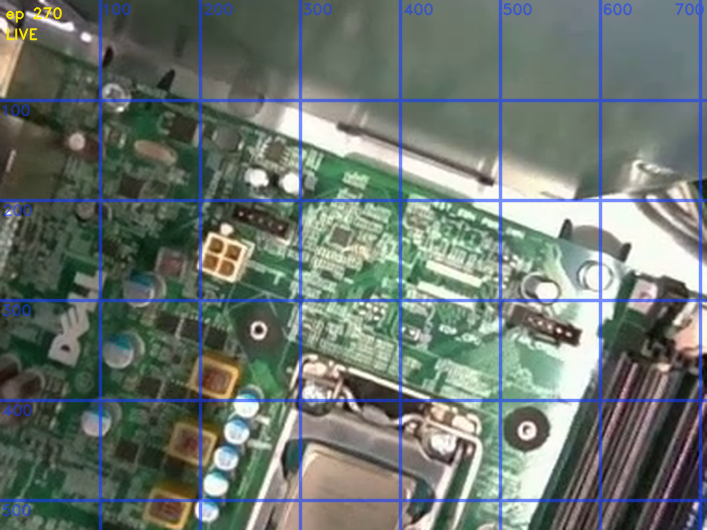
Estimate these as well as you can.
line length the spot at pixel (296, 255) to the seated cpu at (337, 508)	6.7 cm
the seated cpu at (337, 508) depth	18.8 cm
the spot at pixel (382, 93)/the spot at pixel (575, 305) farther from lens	the spot at pixel (575, 305)
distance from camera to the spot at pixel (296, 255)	19.3 cm
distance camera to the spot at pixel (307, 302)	19.3 cm
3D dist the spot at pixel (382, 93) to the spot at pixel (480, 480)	10.7 cm
